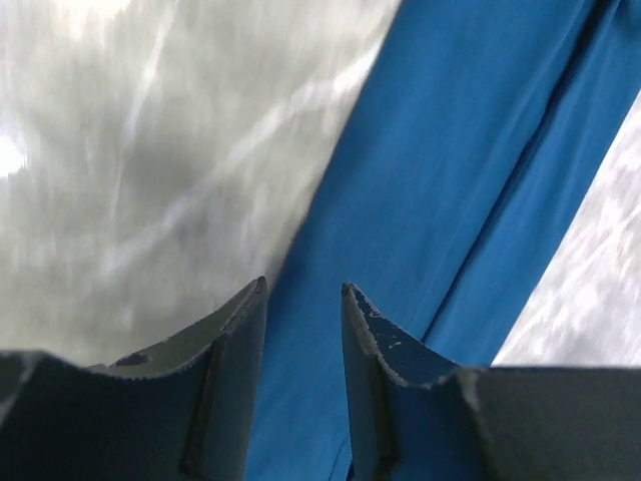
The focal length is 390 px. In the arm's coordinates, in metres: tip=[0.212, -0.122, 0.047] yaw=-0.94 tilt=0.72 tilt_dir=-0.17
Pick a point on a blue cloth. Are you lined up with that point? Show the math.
Blue cloth: at (493, 105)
Going straight down, the gripper lands at: (261, 252)
Error right in the image ~ 0.135 m
Error up in the image ~ 0.061 m
Image right, in the arm's axes = (cos(yaw), sin(yaw)) = (cos(-0.94), sin(-0.94)) = (0.590, -0.808)
Image up, in the arm's axes = (-sin(yaw), cos(yaw)) = (0.808, 0.590)
Move = error right * image right + error up * image up = 0.135 * (0.590, -0.808) + 0.061 * (0.808, 0.590) = (0.129, -0.073) m
New position = tip + move = (0.212, -0.122) + (0.129, -0.073) = (0.341, -0.195) m
Distance to move = sqrt(0.129**2 + (-0.073)**2) = 0.148 m
Lined up (within 0.02 m)? 0.148 >= 0.02, so no
